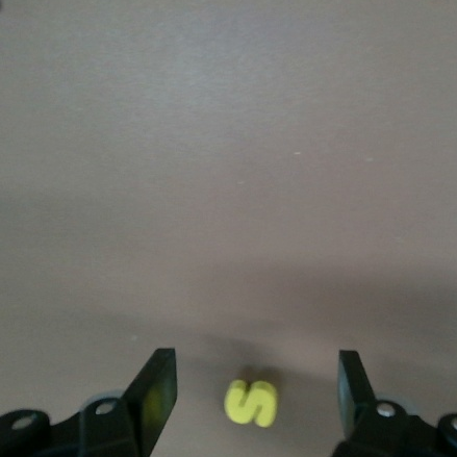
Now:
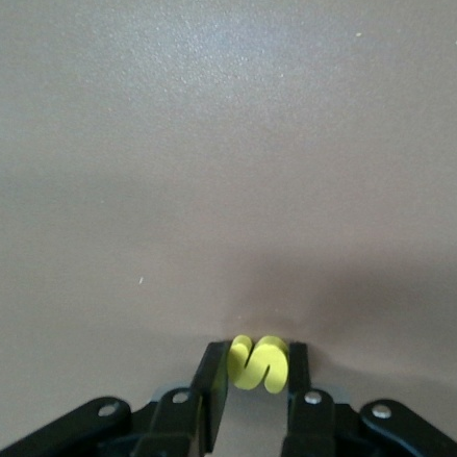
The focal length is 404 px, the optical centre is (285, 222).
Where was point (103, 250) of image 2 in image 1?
[103, 315]
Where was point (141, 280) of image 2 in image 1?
[133, 338]
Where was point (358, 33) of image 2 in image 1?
[296, 152]
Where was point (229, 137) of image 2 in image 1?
[201, 228]
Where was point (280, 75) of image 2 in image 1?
[239, 182]
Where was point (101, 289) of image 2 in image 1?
[102, 346]
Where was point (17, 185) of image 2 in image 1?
[33, 265]
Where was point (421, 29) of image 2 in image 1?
[342, 149]
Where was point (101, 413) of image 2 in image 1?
on the gripper
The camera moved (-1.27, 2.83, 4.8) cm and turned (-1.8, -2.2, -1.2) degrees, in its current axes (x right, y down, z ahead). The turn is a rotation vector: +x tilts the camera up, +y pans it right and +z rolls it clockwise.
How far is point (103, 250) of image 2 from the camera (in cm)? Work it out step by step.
In image 1: (103, 315)
Lens distortion: small
Corrected for the turn = (103, 315) rotated by (1.8, 2.2, 1.2) degrees = (121, 297)
Parallax in y = 297 - 250 = 47 px
Pixels from centre = 297 - 222 = 75 px
Depth = (focal length · move down - pixels from centre · move ahead) / parallax = (404 · 2.83 - 75 · 4.8) / 47 = (1143.32 - 360) / 47 = 783.32 / 47 = 16.7 cm
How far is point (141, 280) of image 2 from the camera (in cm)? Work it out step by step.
In image 1: (133, 338)
Lens distortion: small
Corrected for the turn = (133, 338) rotated by (1.8, 2.2, 1.2) degrees = (149, 320)
Parallax in y = 320 - 280 = 40 px
Pixels from centre = 320 - 222 = 98 px
Depth = (focal length · move down - pixels from centre · move ahead) / parallax = (404 · 2.83 - 98 · 4.8) / 40 = (1143.32 - 470.4) / 40 = 672.92 / 40 = 16.8 cm
